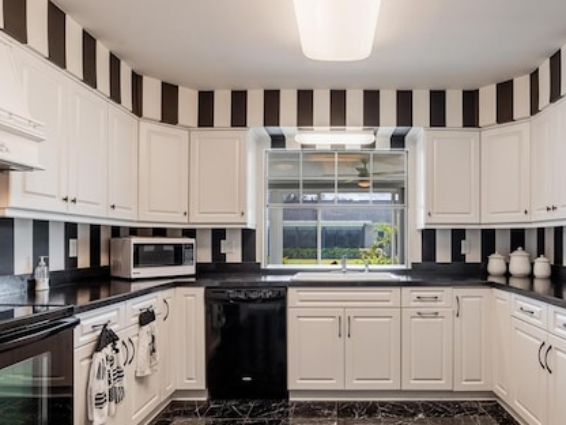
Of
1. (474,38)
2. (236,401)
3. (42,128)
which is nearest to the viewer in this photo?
(42,128)

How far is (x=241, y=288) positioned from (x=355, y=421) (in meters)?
1.27

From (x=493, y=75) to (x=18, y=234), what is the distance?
11.2ft

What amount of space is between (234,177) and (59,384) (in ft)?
7.03

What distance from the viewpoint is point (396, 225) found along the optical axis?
3.86 meters

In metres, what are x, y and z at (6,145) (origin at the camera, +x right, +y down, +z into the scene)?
(-1.13, -0.27, 1.91)

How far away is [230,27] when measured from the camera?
266cm

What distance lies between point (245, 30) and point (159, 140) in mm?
1302

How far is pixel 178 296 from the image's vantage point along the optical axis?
3.22 m

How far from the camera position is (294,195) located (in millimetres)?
4026

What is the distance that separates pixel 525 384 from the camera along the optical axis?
2354 millimetres

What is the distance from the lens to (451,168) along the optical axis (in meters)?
3.36

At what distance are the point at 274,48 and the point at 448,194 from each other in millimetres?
1782

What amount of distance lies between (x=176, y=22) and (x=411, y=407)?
302 cm

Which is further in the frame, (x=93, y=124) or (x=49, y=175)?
(x=93, y=124)

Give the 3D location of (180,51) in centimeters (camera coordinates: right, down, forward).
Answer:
(-68, -110, 304)

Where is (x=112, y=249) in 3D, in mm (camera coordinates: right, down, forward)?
(-1308, 304, 3402)

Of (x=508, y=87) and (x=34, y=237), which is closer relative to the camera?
(x=34, y=237)

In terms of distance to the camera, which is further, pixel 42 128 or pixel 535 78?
pixel 535 78

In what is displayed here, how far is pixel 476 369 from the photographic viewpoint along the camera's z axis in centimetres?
290

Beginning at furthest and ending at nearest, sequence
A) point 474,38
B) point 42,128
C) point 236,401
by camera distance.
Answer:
1. point 236,401
2. point 474,38
3. point 42,128

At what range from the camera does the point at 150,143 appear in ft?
11.6

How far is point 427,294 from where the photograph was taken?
301 centimetres
